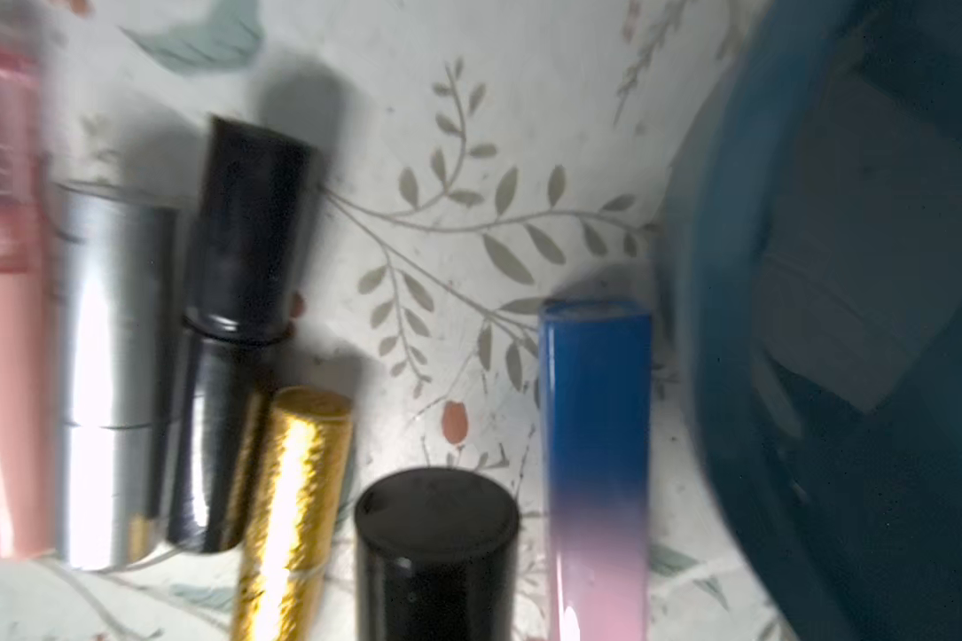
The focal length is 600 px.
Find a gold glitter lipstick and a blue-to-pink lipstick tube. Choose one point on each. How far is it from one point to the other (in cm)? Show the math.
Gold glitter lipstick: at (309, 424), depth ≈ 12.0 cm
Blue-to-pink lipstick tube: at (593, 335), depth ≈ 10.5 cm
Offset in the image plane ≈ 5.5 cm
Depth offset = 12.0 - 10.5 = 1.5 cm
Total distance = sqrt(offset in the image plane^2 + depth offset^2) = sqrt(5.5^2 + 1.5^2) = 5.7 cm
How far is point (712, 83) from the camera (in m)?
0.108
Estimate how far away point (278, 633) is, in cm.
13.5
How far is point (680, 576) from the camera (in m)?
0.138
